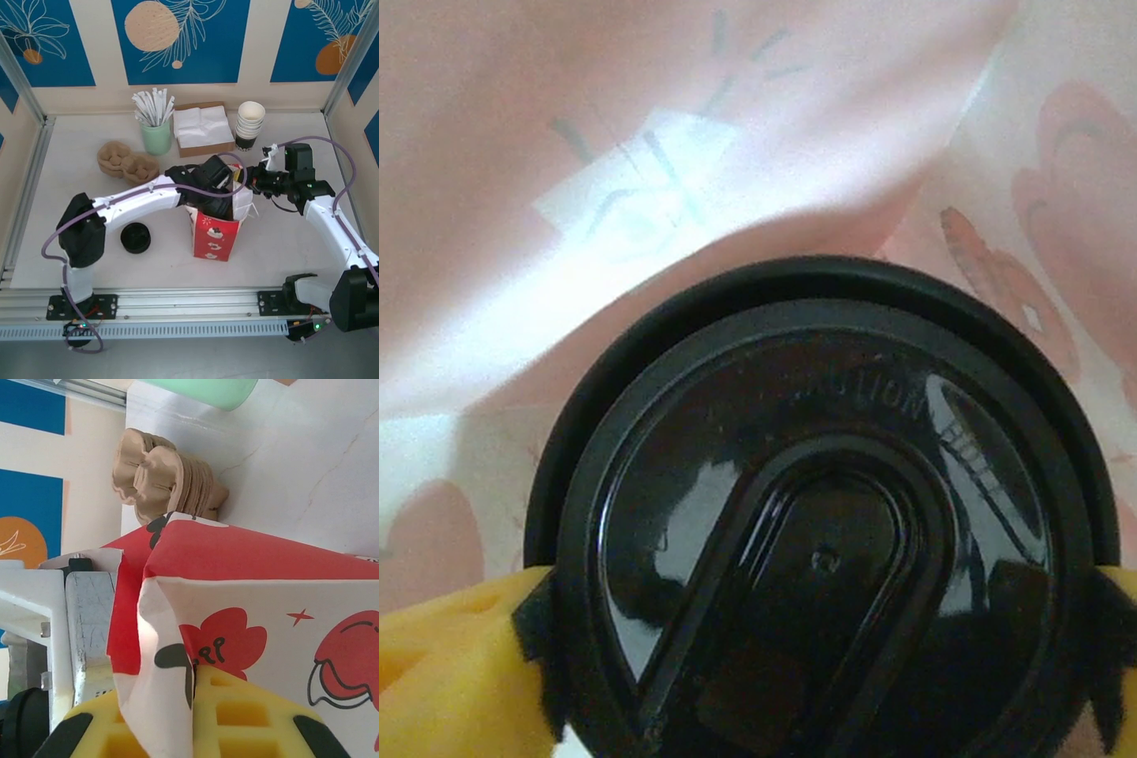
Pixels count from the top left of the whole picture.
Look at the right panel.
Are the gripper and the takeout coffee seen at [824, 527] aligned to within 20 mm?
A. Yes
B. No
A. Yes

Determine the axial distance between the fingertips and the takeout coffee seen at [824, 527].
0.5 cm

